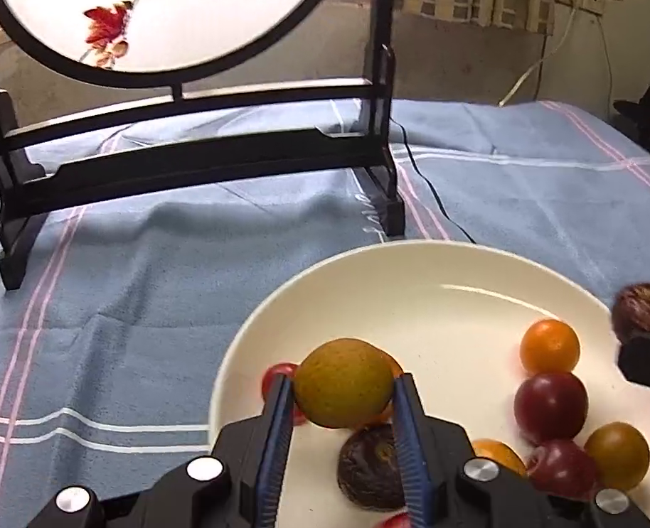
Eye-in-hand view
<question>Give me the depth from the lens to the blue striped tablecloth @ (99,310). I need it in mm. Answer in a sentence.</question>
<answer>The z-distance from the camera to the blue striped tablecloth @ (99,310) is 271 mm.</answer>
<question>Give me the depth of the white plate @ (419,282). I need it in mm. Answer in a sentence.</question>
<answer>The z-distance from the camera to the white plate @ (419,282) is 283 mm.</answer>
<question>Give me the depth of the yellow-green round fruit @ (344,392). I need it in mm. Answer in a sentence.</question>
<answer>The z-distance from the camera to the yellow-green round fruit @ (344,392) is 108 mm.</answer>
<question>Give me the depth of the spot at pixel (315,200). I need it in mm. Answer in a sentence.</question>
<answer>The z-distance from the camera to the spot at pixel (315,200) is 397 mm.</answer>
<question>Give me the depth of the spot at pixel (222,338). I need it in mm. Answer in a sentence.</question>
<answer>The z-distance from the camera to the spot at pixel (222,338) is 272 mm.</answer>
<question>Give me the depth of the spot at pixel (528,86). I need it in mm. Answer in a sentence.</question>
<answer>The z-distance from the camera to the spot at pixel (528,86) is 1023 mm.</answer>
